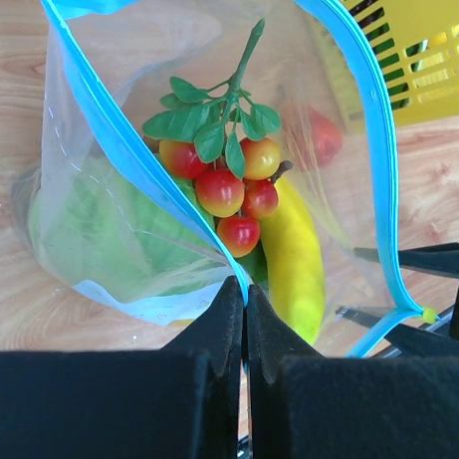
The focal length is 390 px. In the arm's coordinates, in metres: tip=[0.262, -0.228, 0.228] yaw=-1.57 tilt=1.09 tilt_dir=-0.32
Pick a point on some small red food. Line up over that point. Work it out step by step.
Small red food: pixel (238, 231)
Going straight down, the gripper lands at: (114, 287)
Gap right in the image ≈ 0.030 m
Gap up in the image ≈ 0.033 m
Image right, in the arm's axes = (cos(yaw), sin(yaw)) = (cos(-1.57), sin(-1.57)) = (0.001, -1.000)
Image up, in the arm's axes = (-sin(yaw), cos(yaw)) = (1.000, 0.001)
Move = gap right · image right + gap up · image up = 0.030 · (0.001, -1.000) + 0.033 · (1.000, 0.001) = (0.033, -0.030) m
Target = tip + move = (0.262, -0.228) + (0.033, -0.030) = (0.295, -0.258) m
Distance to move = √(0.033² + (-0.030)²) = 0.045 m
Lined up to begin with (within 0.02 m)? 0.045 ≥ 0.02, so no
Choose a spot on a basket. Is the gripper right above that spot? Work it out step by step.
Basket: pixel (457, 57)
Going straight down, the gripper lands at: (114, 287)
Gap right in the image ≈ 0.233 m
Gap up in the image ≈ 0.204 m
Image right, in the arm's axes = (cos(yaw), sin(yaw)) = (cos(-1.57), sin(-1.57)) = (0.001, -1.000)
Image up, in the arm's axes = (-sin(yaw), cos(yaw)) = (1.000, 0.001)
Move = gap right · image right + gap up · image up = 0.233 · (0.001, -1.000) + 0.204 · (1.000, 0.001) = (0.204, -0.233) m
Target = tip + move = (0.262, -0.228) + (0.204, -0.233) = (0.466, -0.461) m
Distance to move = √(0.204² + (-0.233)²) = 0.310 m
Lined up (within 0.02 m)? 0.310 ≥ 0.02, so no
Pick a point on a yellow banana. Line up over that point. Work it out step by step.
Yellow banana: pixel (290, 239)
Going straight down, the gripper lands at: (114, 287)
Gap right in the image ≈ 0.068 m
Gap up in the image ≈ 0.032 m
Image right, in the arm's axes = (cos(yaw), sin(yaw)) = (cos(-1.57), sin(-1.57)) = (0.001, -1.000)
Image up, in the arm's axes = (-sin(yaw), cos(yaw)) = (1.000, 0.001)
Move = gap right · image right + gap up · image up = 0.068 · (0.001, -1.000) + 0.032 · (1.000, 0.001) = (0.032, -0.068) m
Target = tip + move = (0.262, -0.228) + (0.032, -0.068) = (0.294, -0.296) m
Distance to move = √(0.032² + (-0.068)²) = 0.075 m
Lined up to begin with (within 0.02 m)? 0.075 ≥ 0.02, so no
